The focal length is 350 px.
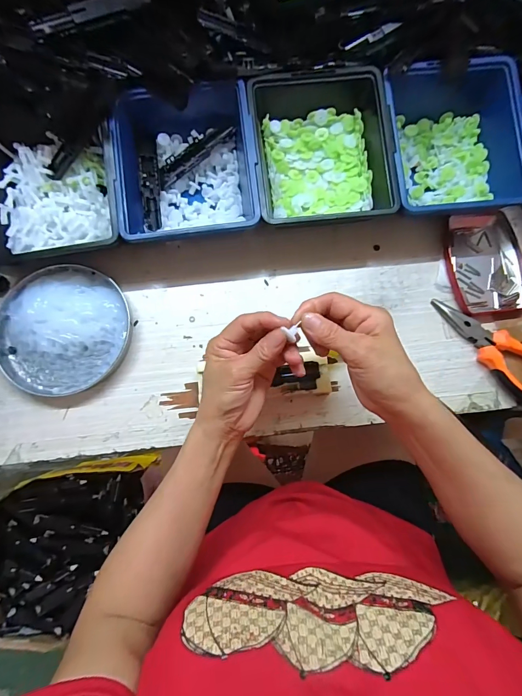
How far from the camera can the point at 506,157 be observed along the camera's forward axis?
39.3cm

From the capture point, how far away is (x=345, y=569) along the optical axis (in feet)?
0.962

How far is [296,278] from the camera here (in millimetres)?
412

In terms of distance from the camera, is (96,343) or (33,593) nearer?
(96,343)

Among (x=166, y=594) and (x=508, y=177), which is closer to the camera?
(x=166, y=594)

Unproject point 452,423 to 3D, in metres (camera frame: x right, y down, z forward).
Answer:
(0.146, 0.057, 0.268)

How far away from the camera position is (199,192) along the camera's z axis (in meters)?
0.424

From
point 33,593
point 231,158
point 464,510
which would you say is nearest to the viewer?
point 464,510

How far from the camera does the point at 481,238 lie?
42.3 cm

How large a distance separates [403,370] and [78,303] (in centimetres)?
33.4

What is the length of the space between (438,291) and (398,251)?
0.067 meters

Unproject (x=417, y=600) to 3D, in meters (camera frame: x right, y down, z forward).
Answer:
(0.105, 0.169, 0.235)

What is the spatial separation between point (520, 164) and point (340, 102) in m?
0.208

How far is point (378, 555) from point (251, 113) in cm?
44.9

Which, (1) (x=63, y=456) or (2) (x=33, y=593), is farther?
(2) (x=33, y=593)

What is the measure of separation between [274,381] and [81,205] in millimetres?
290

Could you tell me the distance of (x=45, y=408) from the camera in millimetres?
382

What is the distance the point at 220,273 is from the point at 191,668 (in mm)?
359

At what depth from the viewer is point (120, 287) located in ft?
1.338

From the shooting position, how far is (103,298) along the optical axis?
0.392m

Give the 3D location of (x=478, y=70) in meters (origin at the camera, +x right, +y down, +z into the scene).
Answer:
(0.246, -0.313, 0.397)

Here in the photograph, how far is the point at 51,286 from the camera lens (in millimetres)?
388

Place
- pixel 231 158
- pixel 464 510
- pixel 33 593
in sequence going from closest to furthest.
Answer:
pixel 464 510
pixel 231 158
pixel 33 593
